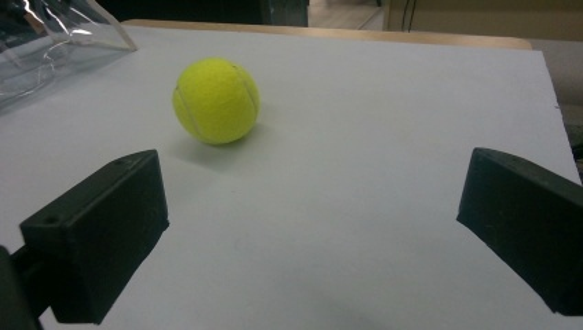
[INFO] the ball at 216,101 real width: 64 millimeters
